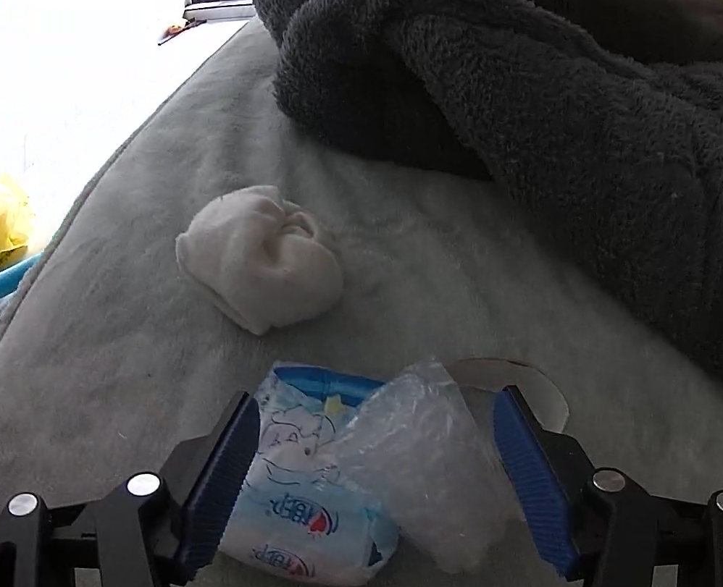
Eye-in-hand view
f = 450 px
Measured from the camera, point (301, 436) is 140 mm away.
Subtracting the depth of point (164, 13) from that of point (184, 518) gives -1554 mm.
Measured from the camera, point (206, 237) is 166 mm away.
